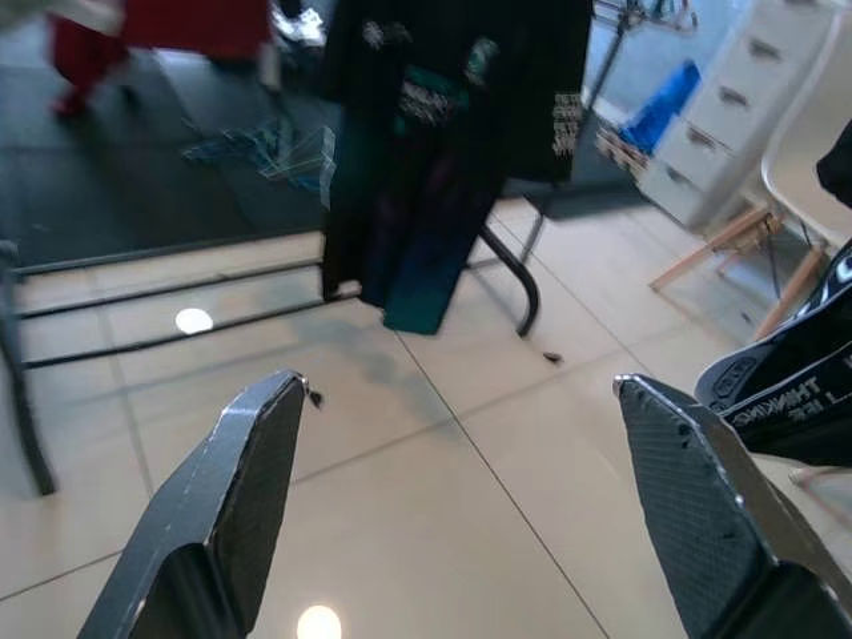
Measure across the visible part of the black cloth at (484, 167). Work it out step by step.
True size ≈ 37.5 cm
Opposite edges: (337, 167), (570, 167)
Size in the image = 570 - 337 = 233 px
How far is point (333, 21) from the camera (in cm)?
77.3
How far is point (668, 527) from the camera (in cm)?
8.7
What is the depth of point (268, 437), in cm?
8.5
